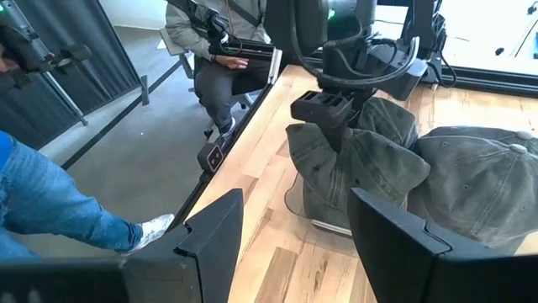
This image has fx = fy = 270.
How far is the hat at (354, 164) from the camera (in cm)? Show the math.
Real size ≈ 13.9 cm
Edge pixels: (304, 181), (405, 147)
Apparent size = sqrt((405 - 304)^2 + (181 - 147)^2) = 107 px
Depth = focal length * real size / apparent size = 270 * 13.9 / 107 = 35.1 cm
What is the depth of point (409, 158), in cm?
31.7
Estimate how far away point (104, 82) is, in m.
2.167
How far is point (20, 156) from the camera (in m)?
0.704
